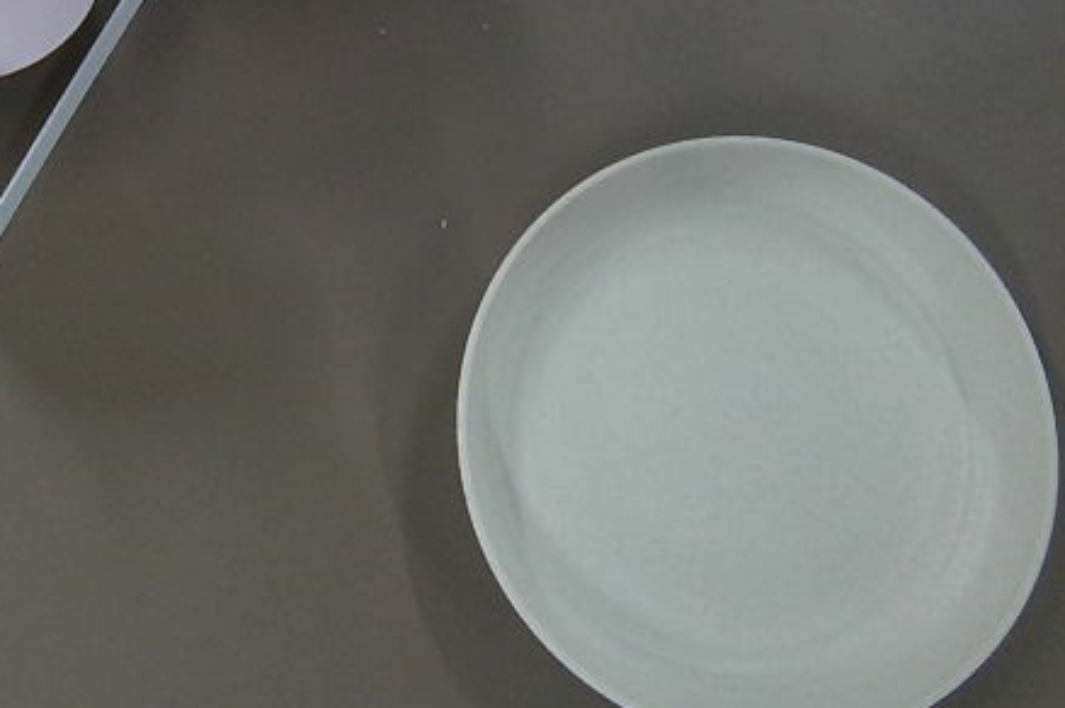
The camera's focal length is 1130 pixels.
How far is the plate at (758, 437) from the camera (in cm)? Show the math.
Actual size ~ 19.7 cm
Edges: (459, 443), (1056, 443)
Size in pixels = 1056 - 459 = 597 px
Distance = focal length * actual size / size in pixels = 1130 * 19.7 / 597 = 37.3 cm
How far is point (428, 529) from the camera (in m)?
0.39
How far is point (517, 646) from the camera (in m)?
0.38
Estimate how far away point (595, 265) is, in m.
0.40
